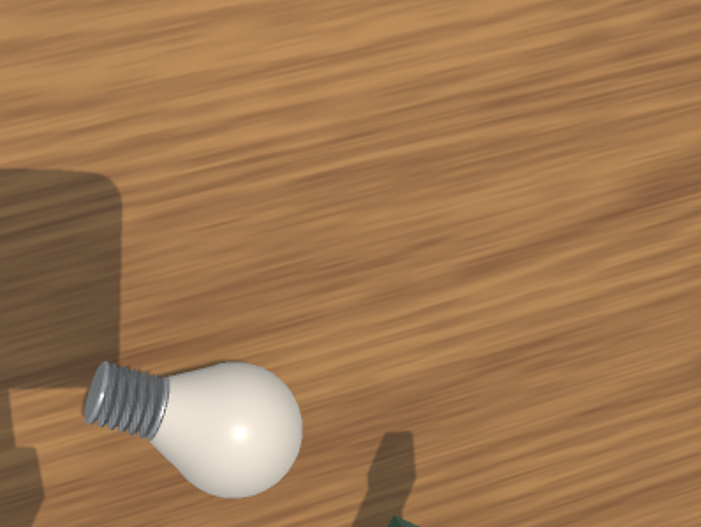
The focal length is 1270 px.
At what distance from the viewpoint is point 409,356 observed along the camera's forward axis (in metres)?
0.298

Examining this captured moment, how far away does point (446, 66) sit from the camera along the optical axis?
28.4 centimetres

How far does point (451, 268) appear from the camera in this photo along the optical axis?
29.6 cm

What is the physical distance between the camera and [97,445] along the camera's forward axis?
11.15 inches

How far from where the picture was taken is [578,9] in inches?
11.38

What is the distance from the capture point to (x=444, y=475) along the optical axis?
308 mm

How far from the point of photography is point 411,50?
11.06 inches

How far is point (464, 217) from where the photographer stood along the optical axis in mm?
294
